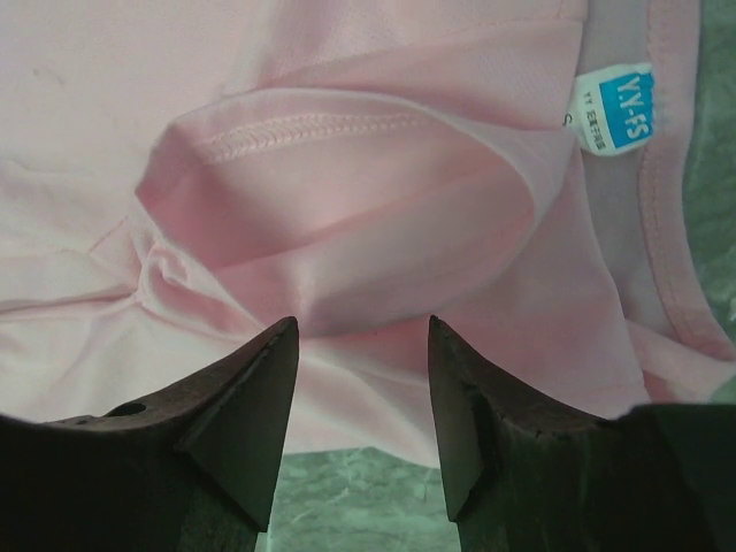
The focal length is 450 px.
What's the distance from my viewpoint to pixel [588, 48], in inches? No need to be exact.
5 in

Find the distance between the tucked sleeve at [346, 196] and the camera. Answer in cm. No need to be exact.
16 cm

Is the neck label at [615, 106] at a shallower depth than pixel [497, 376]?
Nope

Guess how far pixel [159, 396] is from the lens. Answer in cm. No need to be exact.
8 cm

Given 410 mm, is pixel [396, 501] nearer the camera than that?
Yep

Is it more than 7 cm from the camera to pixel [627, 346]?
Yep

